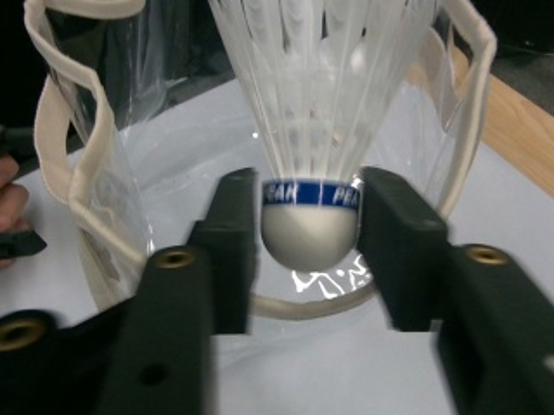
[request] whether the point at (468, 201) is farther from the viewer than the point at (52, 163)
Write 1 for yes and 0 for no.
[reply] 1
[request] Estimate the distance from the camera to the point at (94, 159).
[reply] 14 centimeters
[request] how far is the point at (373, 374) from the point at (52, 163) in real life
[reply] 25 centimeters
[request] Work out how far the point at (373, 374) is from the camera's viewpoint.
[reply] 28 centimeters
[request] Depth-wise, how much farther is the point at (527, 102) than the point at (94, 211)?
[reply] 30 centimeters
